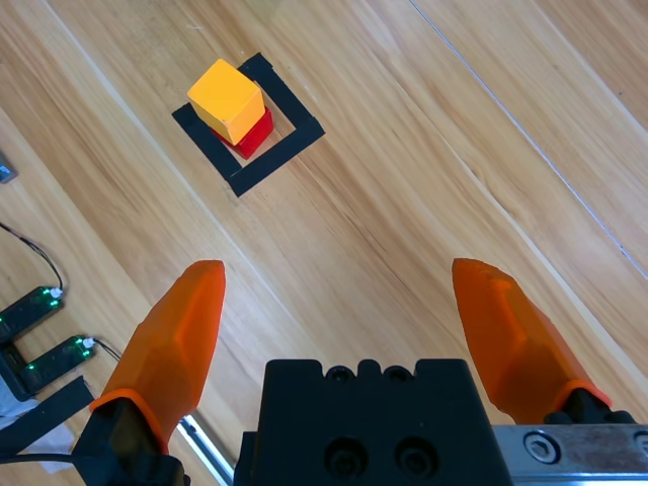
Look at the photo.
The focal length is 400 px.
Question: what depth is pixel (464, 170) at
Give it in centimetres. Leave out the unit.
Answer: 37.7

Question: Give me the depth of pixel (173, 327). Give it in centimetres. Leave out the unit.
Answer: 10.2

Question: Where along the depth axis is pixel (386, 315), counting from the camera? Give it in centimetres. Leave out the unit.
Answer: 36.0

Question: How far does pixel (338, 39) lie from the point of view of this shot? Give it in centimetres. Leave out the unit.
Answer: 38.5

